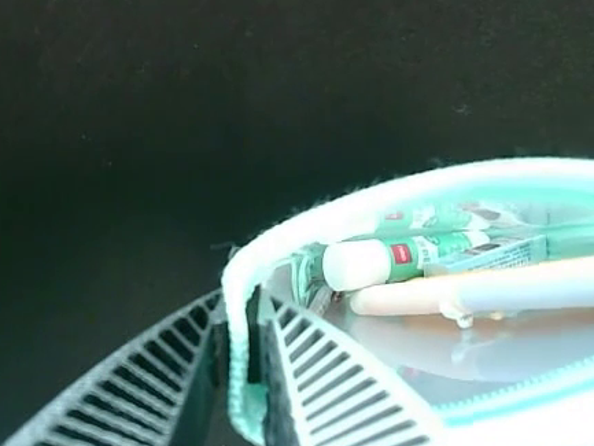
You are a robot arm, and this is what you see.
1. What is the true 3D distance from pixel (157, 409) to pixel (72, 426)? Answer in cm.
1.4 centimetres.
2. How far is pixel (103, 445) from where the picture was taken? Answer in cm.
9.5 centimetres.
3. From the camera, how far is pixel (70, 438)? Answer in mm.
93 millimetres.
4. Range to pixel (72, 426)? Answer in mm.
94 millimetres.
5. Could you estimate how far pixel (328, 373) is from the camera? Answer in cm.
10.5 centimetres.
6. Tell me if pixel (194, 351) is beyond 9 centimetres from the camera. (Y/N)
Y.
